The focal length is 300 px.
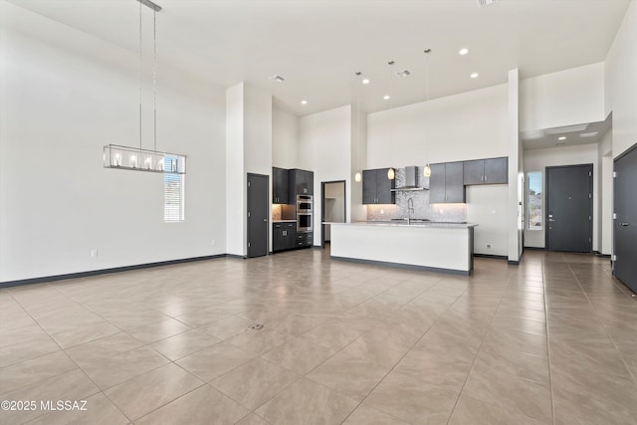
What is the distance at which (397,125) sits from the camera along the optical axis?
934cm

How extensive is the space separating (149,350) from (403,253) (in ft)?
16.4

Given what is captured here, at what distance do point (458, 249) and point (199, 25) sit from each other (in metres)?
6.21

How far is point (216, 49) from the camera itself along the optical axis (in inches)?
238

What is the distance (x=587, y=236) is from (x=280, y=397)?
10354 mm

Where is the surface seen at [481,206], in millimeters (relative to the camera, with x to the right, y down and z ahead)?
(4319, -158, 7945)

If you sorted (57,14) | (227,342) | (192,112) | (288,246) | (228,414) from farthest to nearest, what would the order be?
(288,246), (192,112), (57,14), (227,342), (228,414)

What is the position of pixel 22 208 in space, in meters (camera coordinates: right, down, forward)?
(-4.75, -0.06, 4.80)

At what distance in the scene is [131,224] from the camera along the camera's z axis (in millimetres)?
6133

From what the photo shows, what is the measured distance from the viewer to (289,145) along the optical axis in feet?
33.4

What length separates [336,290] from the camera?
15.3 ft

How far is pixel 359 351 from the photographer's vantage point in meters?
2.61

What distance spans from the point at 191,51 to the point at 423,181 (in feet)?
21.8

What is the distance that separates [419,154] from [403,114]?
1.39m

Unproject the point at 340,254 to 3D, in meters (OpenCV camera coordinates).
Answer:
(0.56, 1.04, 7.45)

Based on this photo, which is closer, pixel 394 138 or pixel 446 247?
pixel 446 247

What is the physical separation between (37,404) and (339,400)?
1942 millimetres

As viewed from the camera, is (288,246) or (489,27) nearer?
(489,27)

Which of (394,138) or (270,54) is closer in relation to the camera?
(270,54)

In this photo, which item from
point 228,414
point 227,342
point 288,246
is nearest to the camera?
point 228,414

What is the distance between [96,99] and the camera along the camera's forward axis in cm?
564

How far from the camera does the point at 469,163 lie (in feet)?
25.7

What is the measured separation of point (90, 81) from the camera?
5566 millimetres
